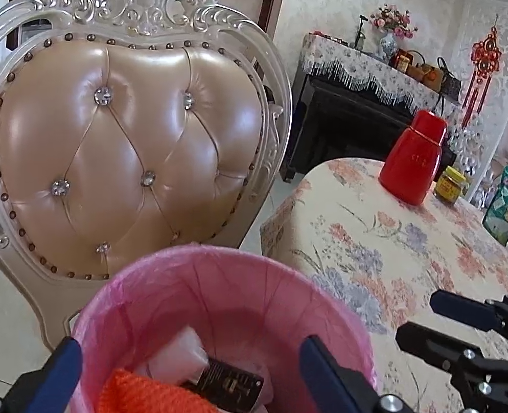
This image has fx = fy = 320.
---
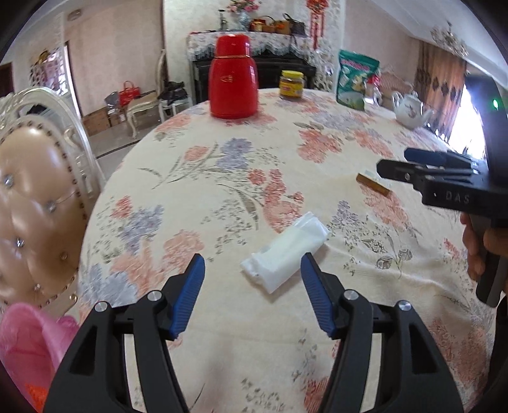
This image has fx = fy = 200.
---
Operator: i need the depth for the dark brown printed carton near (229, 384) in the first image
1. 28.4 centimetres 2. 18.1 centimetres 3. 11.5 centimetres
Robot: 1
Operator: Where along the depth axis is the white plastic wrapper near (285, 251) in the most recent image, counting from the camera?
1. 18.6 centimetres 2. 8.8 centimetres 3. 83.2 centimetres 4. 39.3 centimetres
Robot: 1
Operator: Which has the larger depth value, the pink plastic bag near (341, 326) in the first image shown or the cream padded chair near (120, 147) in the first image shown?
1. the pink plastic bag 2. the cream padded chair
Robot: 2
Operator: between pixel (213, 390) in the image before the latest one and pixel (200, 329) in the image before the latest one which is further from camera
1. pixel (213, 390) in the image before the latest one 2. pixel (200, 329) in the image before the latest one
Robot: 2
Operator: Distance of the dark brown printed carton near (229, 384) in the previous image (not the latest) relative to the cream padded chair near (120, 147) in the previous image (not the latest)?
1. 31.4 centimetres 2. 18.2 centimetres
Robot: 1
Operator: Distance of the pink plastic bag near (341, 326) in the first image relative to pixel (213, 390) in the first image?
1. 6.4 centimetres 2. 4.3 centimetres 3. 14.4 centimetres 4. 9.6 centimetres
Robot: 3
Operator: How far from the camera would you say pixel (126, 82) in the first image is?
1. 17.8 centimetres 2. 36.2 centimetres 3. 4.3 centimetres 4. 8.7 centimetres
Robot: 2
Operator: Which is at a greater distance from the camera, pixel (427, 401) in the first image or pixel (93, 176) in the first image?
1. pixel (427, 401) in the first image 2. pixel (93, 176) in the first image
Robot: 2
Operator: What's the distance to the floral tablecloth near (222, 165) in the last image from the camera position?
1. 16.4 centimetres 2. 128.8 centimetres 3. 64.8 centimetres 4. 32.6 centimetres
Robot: 4
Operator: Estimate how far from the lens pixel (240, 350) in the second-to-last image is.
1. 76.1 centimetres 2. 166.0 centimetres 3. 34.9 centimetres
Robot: 3
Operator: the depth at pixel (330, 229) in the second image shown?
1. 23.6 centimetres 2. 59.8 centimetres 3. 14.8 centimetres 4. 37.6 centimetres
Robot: 1
